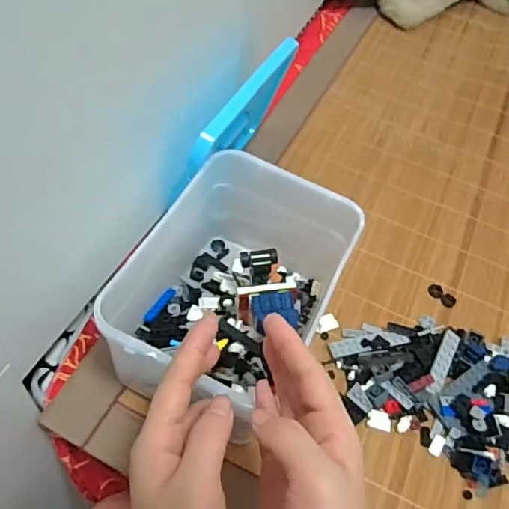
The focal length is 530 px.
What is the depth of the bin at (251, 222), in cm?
46.0
